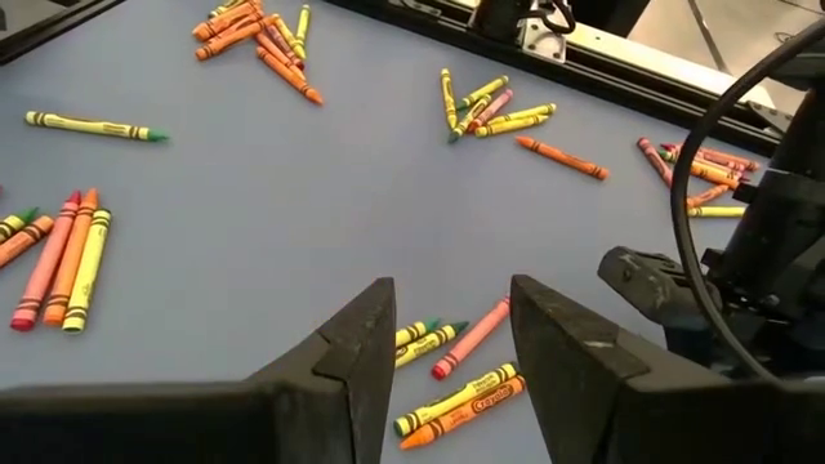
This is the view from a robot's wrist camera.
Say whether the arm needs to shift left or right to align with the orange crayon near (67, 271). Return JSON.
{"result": "left"}
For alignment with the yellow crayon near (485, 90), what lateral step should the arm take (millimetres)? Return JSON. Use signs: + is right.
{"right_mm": 63}
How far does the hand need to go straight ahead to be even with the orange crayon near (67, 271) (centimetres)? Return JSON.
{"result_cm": 11.0}
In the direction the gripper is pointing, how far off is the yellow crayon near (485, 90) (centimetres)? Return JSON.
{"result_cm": 35.3}
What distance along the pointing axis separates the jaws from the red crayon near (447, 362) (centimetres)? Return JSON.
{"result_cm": 10.7}
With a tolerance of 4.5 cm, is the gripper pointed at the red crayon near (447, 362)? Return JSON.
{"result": false}
